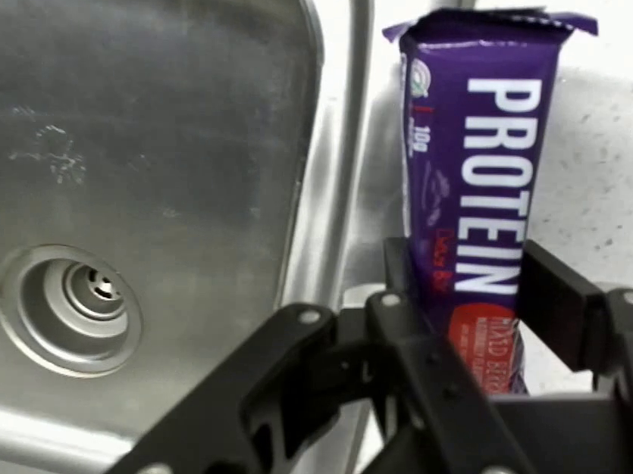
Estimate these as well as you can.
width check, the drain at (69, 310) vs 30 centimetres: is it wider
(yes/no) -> no
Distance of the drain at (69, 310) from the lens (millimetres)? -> The depth is 443 millimetres.
